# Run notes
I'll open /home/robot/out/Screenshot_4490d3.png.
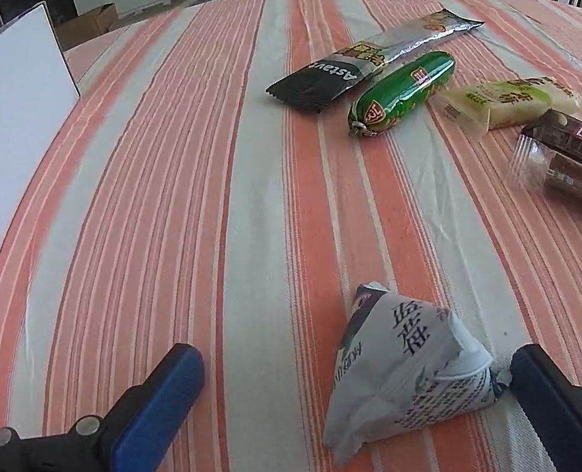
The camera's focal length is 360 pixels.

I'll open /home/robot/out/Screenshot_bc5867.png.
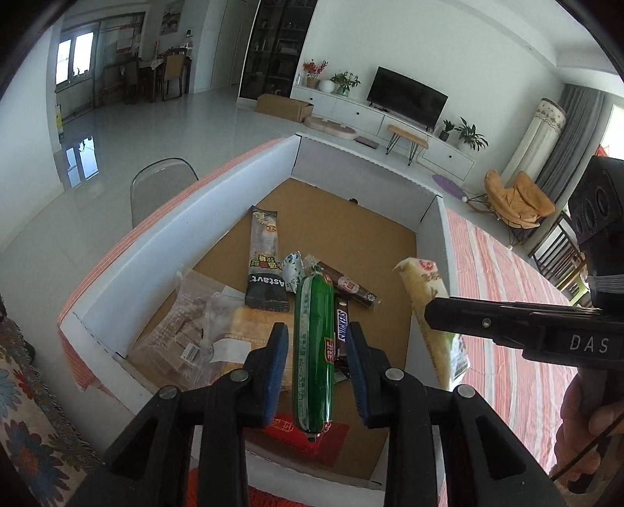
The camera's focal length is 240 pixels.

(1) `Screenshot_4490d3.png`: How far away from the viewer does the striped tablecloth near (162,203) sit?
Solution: The estimated depth of the striped tablecloth near (162,203) from the camera is 17.1 cm.
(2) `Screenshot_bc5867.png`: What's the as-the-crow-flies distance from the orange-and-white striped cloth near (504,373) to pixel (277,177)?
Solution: The distance of the orange-and-white striped cloth near (504,373) from pixel (277,177) is about 52.8 cm.
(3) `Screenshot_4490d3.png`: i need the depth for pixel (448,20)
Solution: Pixel (448,20) has a depth from the camera of 24.9 cm.
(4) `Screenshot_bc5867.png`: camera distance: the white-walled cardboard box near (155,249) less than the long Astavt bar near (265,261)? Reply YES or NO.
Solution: YES
